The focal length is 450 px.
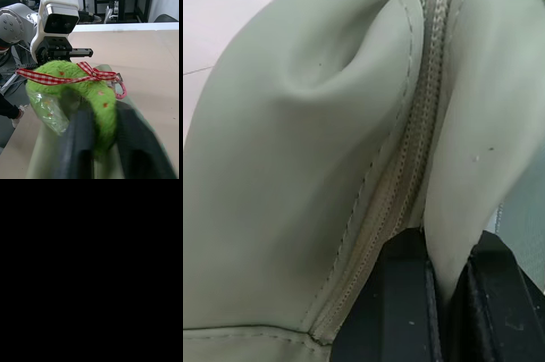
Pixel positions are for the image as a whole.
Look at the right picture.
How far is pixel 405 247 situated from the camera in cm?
7.7

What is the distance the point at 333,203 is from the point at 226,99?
2.9cm

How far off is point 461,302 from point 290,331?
0.053m

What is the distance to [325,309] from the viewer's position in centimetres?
10.4

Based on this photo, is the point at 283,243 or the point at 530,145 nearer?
the point at 530,145

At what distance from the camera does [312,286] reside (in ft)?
0.340

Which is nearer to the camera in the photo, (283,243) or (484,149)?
(484,149)

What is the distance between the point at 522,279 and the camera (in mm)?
66

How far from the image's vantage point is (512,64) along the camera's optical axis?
0.260 feet

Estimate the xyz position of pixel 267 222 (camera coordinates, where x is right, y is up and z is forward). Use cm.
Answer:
(-2.0, -0.9, 9.5)

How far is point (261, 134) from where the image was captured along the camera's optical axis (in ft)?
0.291

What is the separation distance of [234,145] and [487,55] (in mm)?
50

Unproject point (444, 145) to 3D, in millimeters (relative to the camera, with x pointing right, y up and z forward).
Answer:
(14, 6, 79)

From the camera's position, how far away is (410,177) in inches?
3.67

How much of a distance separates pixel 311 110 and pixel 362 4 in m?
0.028

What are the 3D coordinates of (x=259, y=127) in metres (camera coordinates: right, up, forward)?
(-0.020, 0.010, 0.088)

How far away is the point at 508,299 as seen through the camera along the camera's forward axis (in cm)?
6.3

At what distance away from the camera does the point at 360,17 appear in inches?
3.86

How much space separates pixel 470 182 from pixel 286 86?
3.9 centimetres
